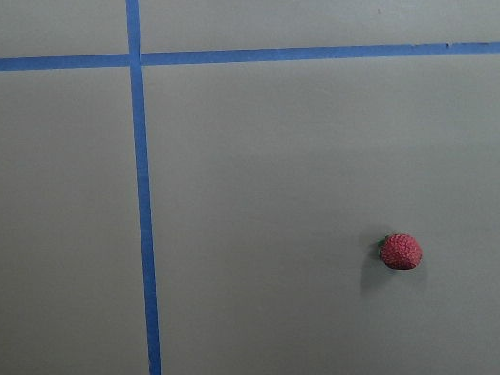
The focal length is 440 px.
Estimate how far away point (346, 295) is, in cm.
38.4
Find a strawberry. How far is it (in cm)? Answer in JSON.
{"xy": [400, 251], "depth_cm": 35.8}
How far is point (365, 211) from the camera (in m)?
0.380
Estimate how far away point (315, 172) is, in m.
0.375
